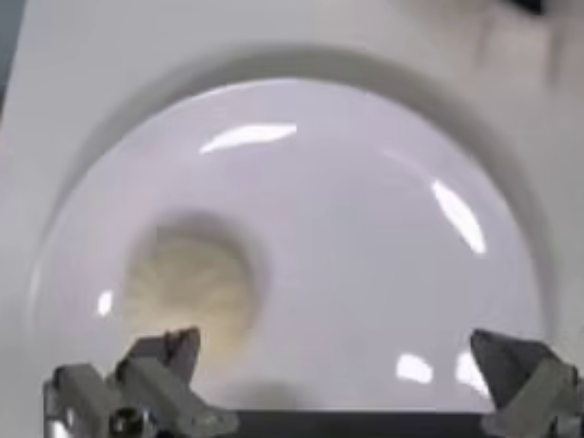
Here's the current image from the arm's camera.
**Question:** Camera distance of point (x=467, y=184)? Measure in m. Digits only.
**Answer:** 0.43

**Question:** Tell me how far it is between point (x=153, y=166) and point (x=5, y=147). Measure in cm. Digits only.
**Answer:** 10

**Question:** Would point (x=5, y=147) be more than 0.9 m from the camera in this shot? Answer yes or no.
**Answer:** No

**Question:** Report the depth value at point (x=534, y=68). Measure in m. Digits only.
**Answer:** 0.45

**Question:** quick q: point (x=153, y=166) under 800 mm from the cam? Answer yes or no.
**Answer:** Yes

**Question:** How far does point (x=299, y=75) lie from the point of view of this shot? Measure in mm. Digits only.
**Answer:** 450

